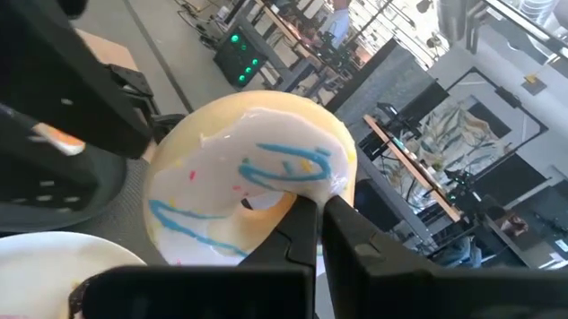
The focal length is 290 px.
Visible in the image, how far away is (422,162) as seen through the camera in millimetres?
3592

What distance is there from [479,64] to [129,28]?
151.02 inches

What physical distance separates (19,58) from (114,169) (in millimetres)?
312

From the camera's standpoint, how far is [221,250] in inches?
4.34

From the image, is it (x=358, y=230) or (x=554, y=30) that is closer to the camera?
(x=358, y=230)

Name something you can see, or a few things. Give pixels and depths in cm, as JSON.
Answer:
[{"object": "cream-yellow donut", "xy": [249, 191], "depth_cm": 10.2}]

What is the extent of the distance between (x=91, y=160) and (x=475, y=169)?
401.4cm

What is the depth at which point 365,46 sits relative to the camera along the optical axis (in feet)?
12.10

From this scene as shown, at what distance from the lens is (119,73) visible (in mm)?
491

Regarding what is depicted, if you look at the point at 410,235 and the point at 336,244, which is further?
the point at 410,235

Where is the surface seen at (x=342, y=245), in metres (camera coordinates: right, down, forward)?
(0.014, 0.021, 0.071)

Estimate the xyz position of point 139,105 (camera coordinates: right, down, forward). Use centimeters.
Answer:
(-24.7, -9.3, 50.0)

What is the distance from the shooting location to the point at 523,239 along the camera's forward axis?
2999mm

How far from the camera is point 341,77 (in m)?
3.76

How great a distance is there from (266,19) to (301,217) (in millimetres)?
4222

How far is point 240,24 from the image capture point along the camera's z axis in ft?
11.94

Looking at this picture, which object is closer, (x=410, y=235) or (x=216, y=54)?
(x=410, y=235)

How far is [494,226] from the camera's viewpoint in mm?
2940
